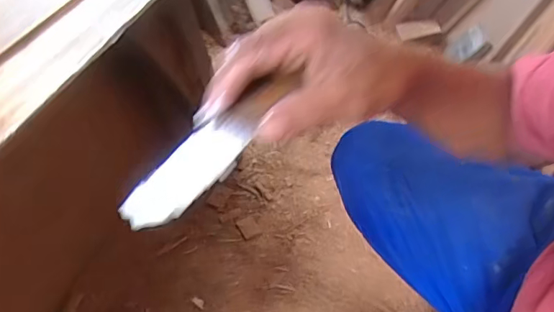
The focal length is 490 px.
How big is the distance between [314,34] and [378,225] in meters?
0.388

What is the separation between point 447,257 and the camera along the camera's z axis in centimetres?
58.8

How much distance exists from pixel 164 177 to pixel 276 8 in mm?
1430

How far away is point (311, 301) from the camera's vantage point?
904 mm

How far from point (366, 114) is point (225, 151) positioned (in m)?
0.097

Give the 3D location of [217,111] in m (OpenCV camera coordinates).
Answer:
(-0.035, -0.027, 0.291)

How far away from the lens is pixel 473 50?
1.302 metres

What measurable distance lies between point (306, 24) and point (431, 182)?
0.378 m

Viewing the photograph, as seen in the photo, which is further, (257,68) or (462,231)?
(462,231)

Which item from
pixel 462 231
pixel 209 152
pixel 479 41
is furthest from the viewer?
pixel 479 41

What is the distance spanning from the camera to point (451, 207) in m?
0.597

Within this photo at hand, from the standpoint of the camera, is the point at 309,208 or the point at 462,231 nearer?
the point at 462,231

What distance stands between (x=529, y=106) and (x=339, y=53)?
20.6 cm

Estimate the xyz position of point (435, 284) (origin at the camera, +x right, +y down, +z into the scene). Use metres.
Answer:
(0.195, 0.158, 0.601)

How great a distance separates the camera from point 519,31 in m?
1.210

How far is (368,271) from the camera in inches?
36.75

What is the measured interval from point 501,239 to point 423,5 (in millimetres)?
1050

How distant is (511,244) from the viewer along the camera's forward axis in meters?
0.556

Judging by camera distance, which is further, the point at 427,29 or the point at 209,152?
the point at 427,29

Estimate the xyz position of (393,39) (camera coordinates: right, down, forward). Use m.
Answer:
(0.356, -0.356, 1.491)

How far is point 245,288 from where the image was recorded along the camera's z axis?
0.935 metres

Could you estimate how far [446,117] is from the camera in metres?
0.406

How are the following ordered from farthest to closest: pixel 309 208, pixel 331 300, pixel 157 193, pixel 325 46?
pixel 309 208 > pixel 331 300 > pixel 325 46 > pixel 157 193
